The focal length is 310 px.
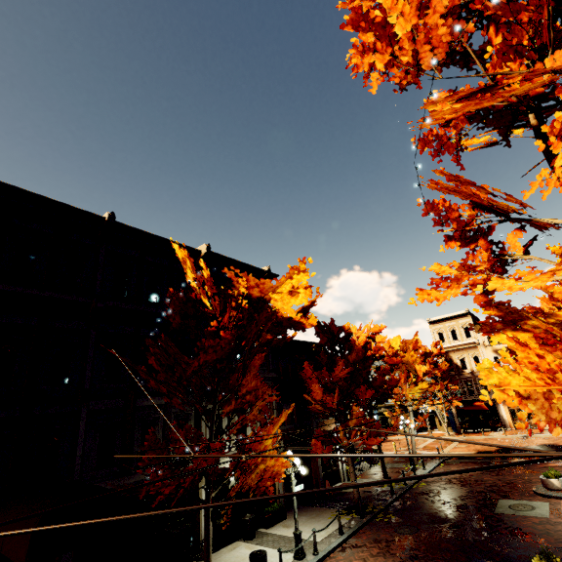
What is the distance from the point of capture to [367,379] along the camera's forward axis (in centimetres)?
1769

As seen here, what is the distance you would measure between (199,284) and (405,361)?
19801 millimetres

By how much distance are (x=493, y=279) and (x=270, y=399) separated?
27.2 feet

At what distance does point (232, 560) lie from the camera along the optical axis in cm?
1245

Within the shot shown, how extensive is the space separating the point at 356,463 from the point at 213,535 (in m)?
13.0

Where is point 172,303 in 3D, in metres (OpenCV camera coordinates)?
(-4.13, 0.90, 12.10)

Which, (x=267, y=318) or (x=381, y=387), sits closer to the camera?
(x=267, y=318)

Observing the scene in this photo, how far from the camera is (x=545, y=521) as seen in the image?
12355mm

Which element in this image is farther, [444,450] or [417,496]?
[444,450]

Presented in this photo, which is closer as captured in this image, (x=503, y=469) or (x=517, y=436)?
(x=503, y=469)

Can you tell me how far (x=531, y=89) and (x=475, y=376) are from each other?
4051 cm

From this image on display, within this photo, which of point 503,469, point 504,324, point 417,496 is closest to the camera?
point 504,324

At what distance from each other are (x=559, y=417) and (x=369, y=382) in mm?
14572

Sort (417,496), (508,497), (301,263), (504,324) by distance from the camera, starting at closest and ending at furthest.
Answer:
(504,324)
(301,263)
(508,497)
(417,496)

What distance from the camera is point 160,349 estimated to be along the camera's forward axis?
12.0m

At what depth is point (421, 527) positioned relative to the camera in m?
13.4

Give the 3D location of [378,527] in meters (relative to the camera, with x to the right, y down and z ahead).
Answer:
(4.47, 11.32, 14.00)

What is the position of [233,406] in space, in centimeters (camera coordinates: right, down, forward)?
(-181, 486, 1208)

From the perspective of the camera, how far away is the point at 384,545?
12206 millimetres

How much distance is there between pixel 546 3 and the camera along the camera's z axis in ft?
15.2

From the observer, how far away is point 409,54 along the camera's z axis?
18.5ft

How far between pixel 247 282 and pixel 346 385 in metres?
10.2

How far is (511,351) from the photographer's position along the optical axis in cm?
711
